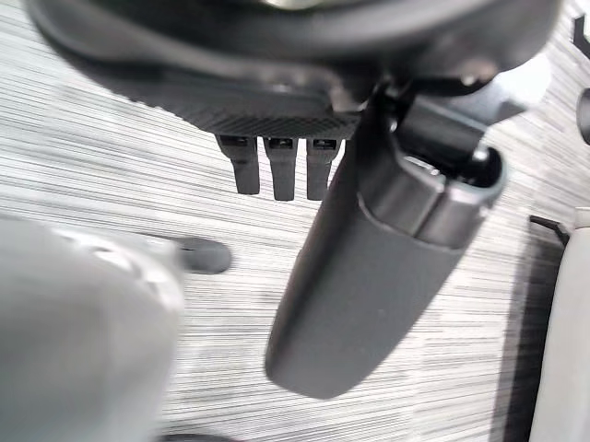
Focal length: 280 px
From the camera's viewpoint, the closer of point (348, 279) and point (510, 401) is point (348, 279).
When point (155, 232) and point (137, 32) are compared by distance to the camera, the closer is point (137, 32).
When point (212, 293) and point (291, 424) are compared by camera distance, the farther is point (291, 424).
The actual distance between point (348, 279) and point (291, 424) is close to 68.0 cm.
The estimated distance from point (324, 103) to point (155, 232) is 50.3 cm.
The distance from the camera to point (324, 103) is 5.9 cm.
